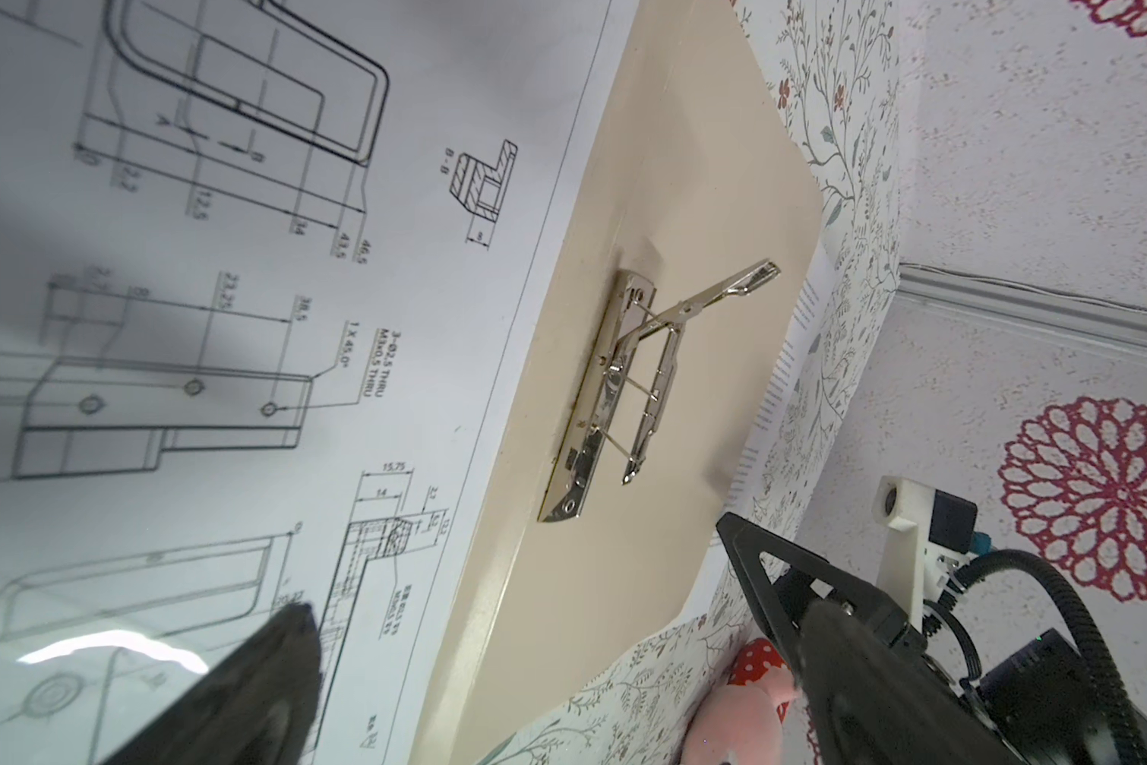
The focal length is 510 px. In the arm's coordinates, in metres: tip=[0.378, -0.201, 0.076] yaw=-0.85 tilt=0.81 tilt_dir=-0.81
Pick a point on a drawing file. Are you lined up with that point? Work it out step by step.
Drawing file: at (235, 245)
Where the gripper would land, going straight down: (372, 464)
Error right in the picture ≈ -0.019 m
Error up in the picture ≈ 0.060 m
Picture right, in the arm's axes = (cos(yaw), sin(yaw)) = (cos(-0.85), sin(-0.85)) = (0.660, -0.751)
Picture up, in the arm's axes = (-sin(yaw), cos(yaw)) = (0.751, 0.660)
Move = error right * picture right + error up * picture up = -0.019 * (0.660, -0.751) + 0.060 * (0.751, 0.660) = (0.033, 0.054) m
New position = tip + move = (0.378, -0.201) + (0.033, 0.054) = (0.411, -0.147) m
Length of the move = sqrt(0.033^2 + 0.054^2) = 0.063 m
Lined up (within 0.02 m)? 0.063 >= 0.02, so no
